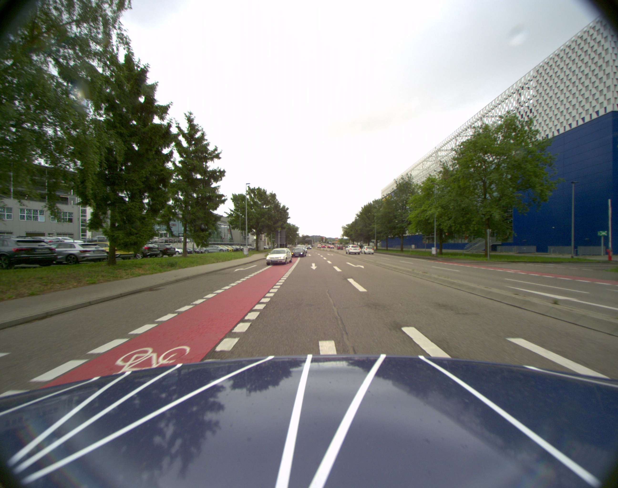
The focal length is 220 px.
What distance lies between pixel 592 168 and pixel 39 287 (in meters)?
50.1

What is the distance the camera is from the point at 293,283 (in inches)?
384

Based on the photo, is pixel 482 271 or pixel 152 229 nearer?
pixel 152 229

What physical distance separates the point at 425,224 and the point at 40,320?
4177 cm

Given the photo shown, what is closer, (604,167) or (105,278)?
(105,278)

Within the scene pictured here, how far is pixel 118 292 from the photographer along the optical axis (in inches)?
315

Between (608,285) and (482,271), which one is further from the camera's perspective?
(482,271)

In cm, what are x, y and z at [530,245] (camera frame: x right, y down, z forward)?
(3537, -14, 3484)

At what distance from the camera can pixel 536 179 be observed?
21.7 metres

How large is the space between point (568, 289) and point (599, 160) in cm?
3343

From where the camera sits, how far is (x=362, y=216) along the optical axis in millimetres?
69392

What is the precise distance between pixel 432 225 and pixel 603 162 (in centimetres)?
1915

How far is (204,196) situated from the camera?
62.6 ft

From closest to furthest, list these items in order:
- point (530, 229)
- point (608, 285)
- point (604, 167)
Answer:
point (608, 285) → point (604, 167) → point (530, 229)

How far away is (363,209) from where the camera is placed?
240 feet

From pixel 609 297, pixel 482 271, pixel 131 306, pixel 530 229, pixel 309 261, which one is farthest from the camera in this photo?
pixel 530 229

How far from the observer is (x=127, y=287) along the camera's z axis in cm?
875

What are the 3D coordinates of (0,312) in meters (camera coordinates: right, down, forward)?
(-7.97, 1.69, 5.59)

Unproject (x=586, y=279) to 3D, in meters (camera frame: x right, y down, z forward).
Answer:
(14.37, 1.72, 11.27)

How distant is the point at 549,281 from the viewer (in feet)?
34.0

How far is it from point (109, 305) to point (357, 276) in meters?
9.78

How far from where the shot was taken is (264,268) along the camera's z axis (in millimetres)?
16749

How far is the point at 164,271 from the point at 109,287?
482cm
